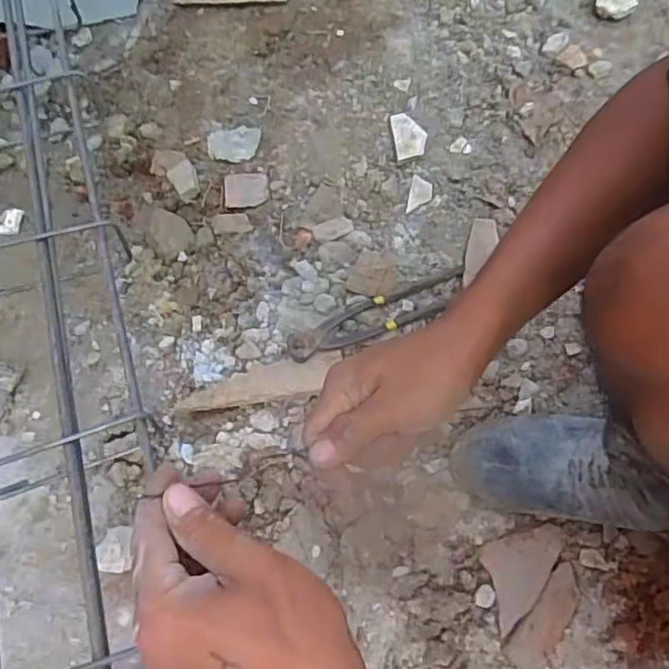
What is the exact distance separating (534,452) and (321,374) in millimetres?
232

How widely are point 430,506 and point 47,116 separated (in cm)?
82.0

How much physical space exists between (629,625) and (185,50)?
955 millimetres

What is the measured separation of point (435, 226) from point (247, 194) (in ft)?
0.835

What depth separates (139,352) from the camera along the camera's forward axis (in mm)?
719

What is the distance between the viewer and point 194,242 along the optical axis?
0.775 meters

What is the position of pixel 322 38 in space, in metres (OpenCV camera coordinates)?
(-0.018, -0.440, 0.892)

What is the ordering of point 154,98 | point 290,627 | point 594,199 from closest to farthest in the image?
point 290,627
point 594,199
point 154,98

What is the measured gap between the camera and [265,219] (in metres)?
0.786

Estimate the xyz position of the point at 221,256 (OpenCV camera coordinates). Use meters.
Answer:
(-0.145, -0.100, 0.768)

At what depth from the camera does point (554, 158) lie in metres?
0.785

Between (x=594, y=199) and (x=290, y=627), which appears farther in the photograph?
(x=594, y=199)

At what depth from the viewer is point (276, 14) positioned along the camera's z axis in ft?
3.068

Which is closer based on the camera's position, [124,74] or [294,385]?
[294,385]

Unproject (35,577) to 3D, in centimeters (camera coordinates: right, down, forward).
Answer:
(-29.9, 24.3, 59.8)

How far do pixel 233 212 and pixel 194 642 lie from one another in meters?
0.636

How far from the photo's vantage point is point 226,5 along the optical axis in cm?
96.2

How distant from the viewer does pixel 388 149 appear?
31.69 inches

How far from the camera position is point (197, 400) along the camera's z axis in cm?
64.9

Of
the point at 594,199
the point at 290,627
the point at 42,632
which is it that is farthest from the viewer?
the point at 42,632

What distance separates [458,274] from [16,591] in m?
0.577

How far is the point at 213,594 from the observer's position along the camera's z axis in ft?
0.771
